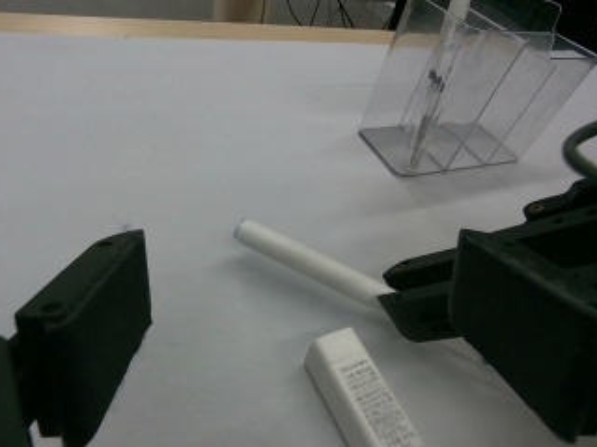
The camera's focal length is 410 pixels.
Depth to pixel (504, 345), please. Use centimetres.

I'd say 8 cm.

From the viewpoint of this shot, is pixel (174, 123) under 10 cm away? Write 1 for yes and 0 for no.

0

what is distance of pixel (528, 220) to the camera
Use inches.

It's about 7 in away.

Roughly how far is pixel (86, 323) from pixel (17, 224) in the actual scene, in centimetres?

approx 15 cm

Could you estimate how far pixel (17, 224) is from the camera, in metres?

It's 0.18 m away.

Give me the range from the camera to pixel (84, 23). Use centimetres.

Around 39 cm.

